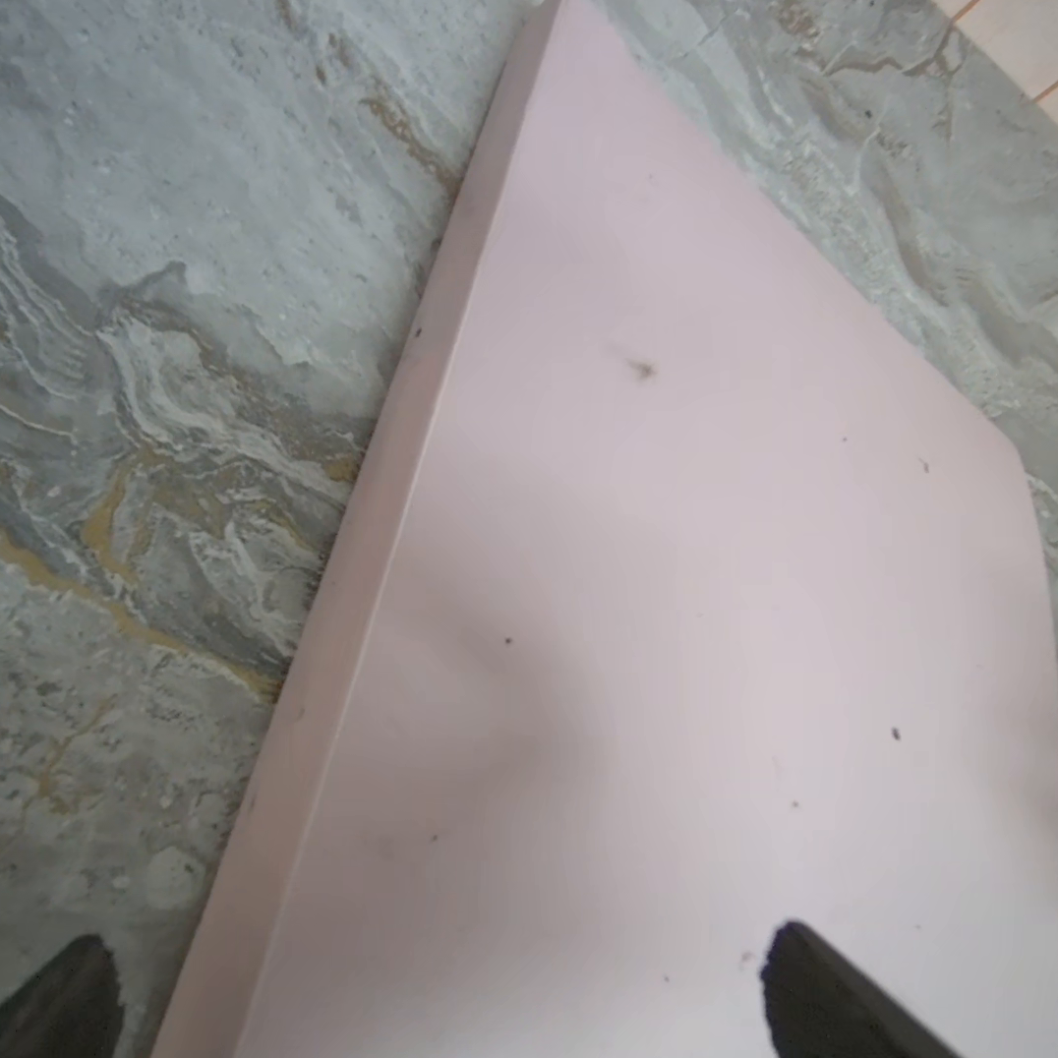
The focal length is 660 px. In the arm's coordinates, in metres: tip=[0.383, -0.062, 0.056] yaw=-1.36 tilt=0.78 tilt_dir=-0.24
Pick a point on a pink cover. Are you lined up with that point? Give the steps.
Pink cover: at (670, 703)
Going straight down, the gripper lands at: (385, 936)
Error right in the picture ≈ 0.066 m
Error up in the picture ≈ 0.038 m
Picture right, in the arm's axes = (cos(yaw), sin(yaw)) = (cos(-1.36), sin(-1.36)) = (0.209, -0.978)
Picture up, in the arm's axes = (-sin(yaw), cos(yaw)) = (0.978, 0.209)
Move = error right × picture right + error up × picture up = 0.066 × (0.209, -0.978) + 0.038 × (0.978, 0.209) = (0.051, -0.057) m
Goal = tip + move = (0.383, -0.062) + (0.051, -0.057) = (0.434, -0.119) m
Length of the move = √(0.051² + (-0.057)²) = 0.076 m
Lined up (within 0.02 m)? 0.076 ≥ 0.02, so no
